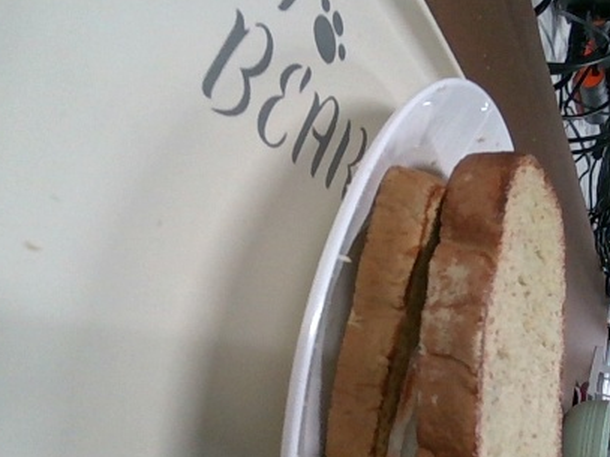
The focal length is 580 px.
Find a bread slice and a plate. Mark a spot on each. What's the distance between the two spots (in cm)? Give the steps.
Bread slice: at (381, 333), depth ≈ 16.2 cm
Plate: at (451, 120), depth ≈ 20.0 cm
Offset in the image plane ≈ 7.5 cm
Depth offset = 20.0 - 16.2 = 3.8 cm
Straight-line distance = sqrt(offset in the image plane^2 + depth offset^2) = sqrt(7.5^2 + 3.8^2) = 8.4 cm
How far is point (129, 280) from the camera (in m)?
0.120
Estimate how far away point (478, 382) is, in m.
0.151
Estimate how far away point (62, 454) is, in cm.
10.9
